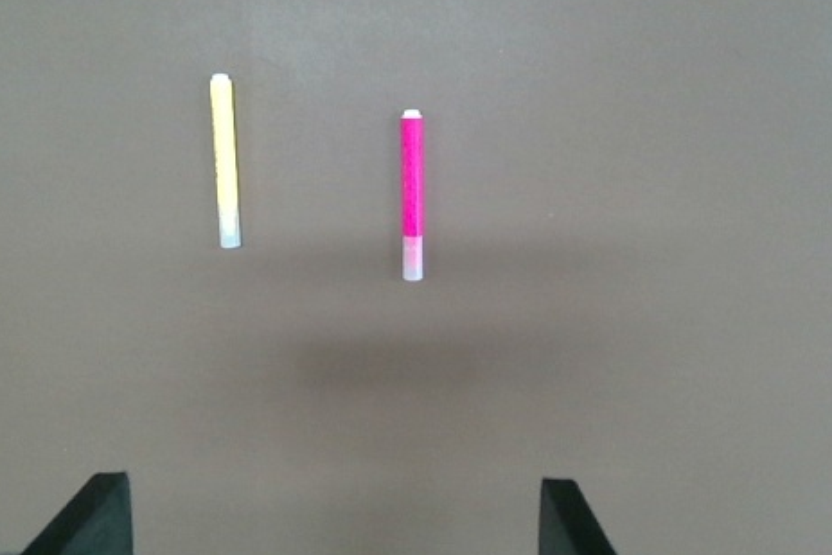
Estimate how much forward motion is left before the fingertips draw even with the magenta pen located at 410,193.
Roughly 38.8 centimetres.
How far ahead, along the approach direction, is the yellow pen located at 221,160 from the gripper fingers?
Roughly 38.2 centimetres.
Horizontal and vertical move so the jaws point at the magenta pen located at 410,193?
3.3 centimetres right, 5.0 centimetres up.
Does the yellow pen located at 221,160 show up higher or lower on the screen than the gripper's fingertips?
Higher.
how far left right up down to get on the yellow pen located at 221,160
11.2 centimetres left, 7.6 centimetres up.
